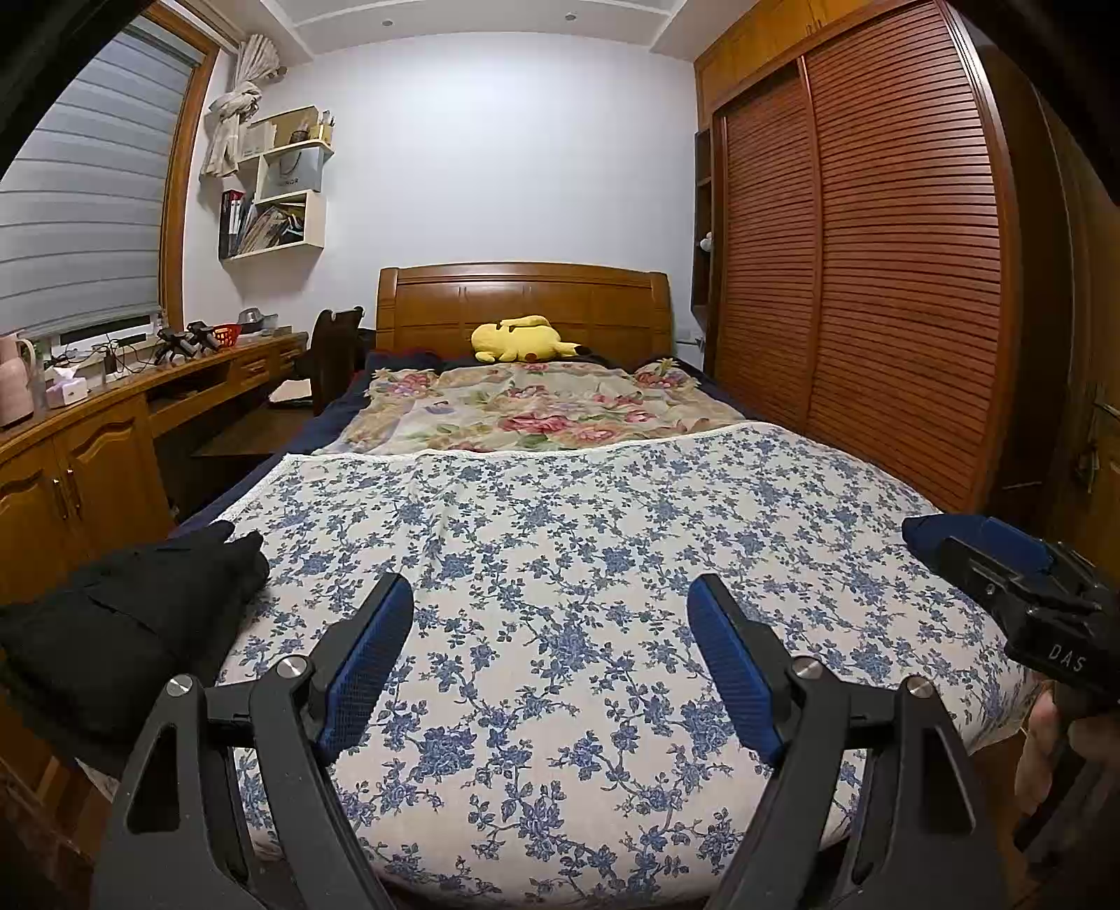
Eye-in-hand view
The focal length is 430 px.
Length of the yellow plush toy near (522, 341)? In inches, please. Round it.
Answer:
15 in.
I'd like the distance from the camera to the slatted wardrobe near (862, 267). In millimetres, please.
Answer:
835 mm.
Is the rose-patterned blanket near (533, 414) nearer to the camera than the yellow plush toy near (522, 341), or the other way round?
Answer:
The rose-patterned blanket.
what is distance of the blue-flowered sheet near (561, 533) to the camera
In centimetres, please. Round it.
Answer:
64 cm.
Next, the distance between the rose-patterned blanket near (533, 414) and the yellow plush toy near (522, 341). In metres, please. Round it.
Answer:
0.63 m.
